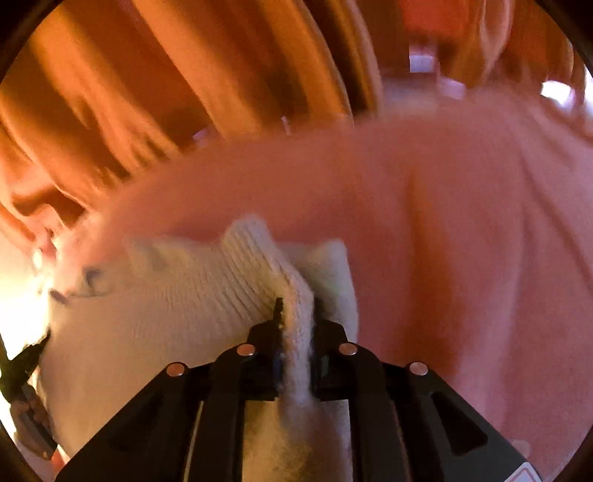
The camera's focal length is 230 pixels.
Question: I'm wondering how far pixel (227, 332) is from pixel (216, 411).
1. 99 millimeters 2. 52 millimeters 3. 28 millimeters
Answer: 1. 99 millimeters

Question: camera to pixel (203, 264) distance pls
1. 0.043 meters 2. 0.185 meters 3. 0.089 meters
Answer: 2. 0.185 meters

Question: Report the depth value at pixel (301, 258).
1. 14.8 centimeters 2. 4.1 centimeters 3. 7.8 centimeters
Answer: 1. 14.8 centimeters

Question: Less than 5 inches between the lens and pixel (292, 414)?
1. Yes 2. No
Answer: 1. Yes

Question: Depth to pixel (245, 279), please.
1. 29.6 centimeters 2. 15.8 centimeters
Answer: 2. 15.8 centimeters

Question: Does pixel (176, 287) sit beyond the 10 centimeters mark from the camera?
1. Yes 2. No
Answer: 1. Yes

